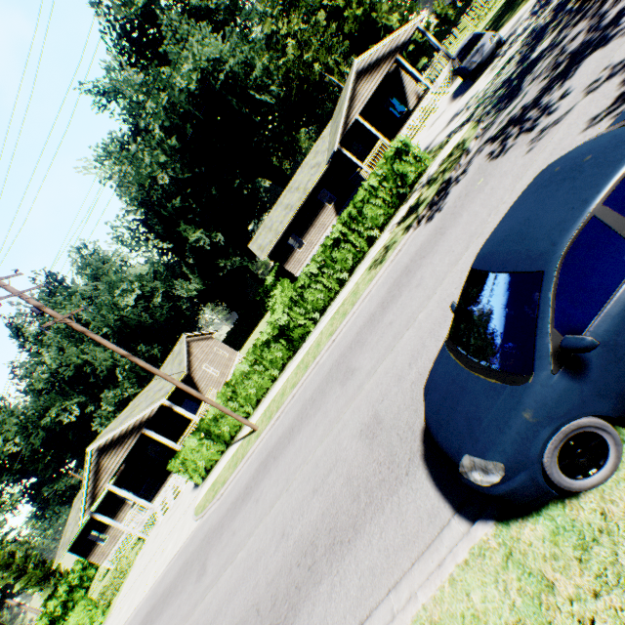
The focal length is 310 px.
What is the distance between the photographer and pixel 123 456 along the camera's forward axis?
21.3 metres

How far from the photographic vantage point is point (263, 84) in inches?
1423

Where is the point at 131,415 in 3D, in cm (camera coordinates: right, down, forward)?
(-1240, 705, 2139)

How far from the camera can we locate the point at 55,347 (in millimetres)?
53906

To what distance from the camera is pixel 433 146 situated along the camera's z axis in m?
16.8

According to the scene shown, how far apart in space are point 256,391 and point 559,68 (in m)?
16.6

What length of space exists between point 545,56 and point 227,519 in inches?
750

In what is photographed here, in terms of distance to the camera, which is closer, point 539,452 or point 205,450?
point 539,452

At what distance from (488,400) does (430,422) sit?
3.29ft

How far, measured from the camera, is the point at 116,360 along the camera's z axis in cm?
5756

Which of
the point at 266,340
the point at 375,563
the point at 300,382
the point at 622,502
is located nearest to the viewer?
the point at 622,502

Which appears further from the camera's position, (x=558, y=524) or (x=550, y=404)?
(x=558, y=524)

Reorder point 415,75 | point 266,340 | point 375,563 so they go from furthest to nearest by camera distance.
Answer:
point 415,75
point 266,340
point 375,563

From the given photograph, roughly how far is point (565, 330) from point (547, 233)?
0.94 meters

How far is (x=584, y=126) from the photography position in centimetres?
634

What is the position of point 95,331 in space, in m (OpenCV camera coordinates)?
(-40.42, 3.54, 58.12)

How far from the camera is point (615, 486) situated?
275cm

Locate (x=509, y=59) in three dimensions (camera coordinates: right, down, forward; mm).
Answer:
(8816, -11353, 14000)

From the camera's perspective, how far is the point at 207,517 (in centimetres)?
1294

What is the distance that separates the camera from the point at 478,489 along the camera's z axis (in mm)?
3135

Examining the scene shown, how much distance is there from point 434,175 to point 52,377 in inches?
3248

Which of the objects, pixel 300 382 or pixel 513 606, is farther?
pixel 300 382

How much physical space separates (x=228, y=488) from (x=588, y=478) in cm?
1307
